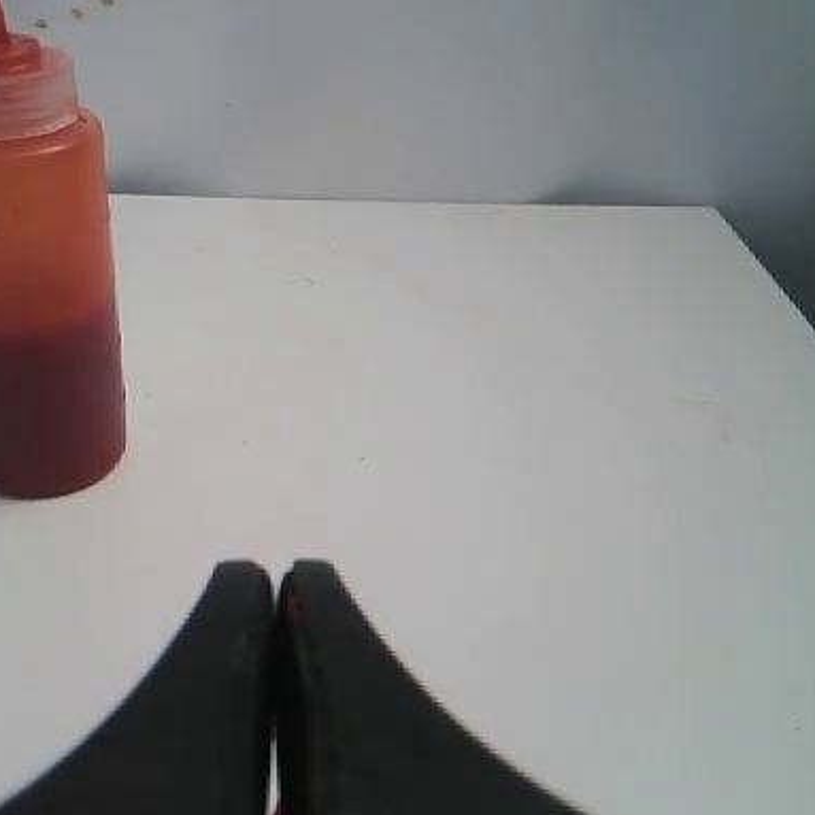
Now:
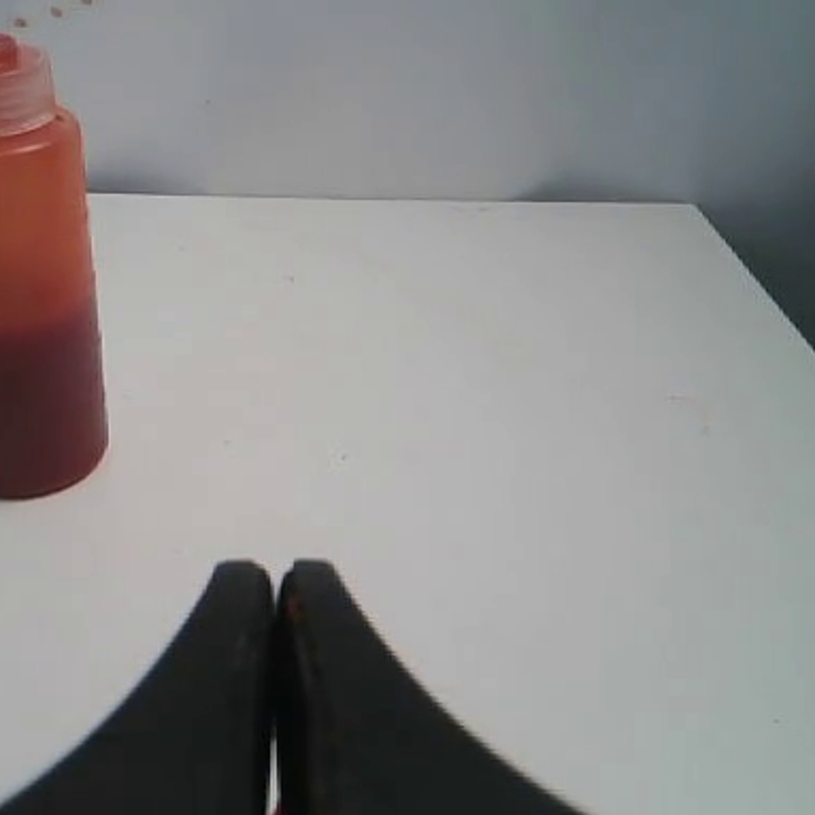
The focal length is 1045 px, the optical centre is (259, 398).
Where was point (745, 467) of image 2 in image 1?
[766, 472]
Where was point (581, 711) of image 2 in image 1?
[600, 716]
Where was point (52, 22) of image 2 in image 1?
[72, 23]
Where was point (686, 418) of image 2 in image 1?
[705, 423]
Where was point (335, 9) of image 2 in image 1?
[355, 11]
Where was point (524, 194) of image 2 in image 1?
[542, 197]
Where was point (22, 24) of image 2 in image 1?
[43, 25]
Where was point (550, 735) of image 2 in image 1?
[567, 739]
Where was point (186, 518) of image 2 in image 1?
[204, 518]
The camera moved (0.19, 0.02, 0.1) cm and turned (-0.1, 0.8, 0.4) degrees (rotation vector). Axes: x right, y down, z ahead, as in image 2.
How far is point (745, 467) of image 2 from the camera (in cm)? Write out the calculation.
Match in image 1: (766, 472)
Lens distortion: small
With the camera's turn undone = (766, 472) rotated by (0.1, -0.8, -0.4) degrees = (749, 466)
Shift in x = 749 - 745 = 4 px, too small to triangulate
Depth ≈ 46.9 cm
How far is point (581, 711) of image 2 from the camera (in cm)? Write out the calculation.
Match in image 1: (600, 716)
Lens distortion: small
With the camera's turn undone = (600, 716) rotated by (0.1, -0.8, -0.4) degrees = (586, 710)
Shift in x = 586 - 581 = 5 px, too small to triangulate
Depth ≈ 34.9 cm
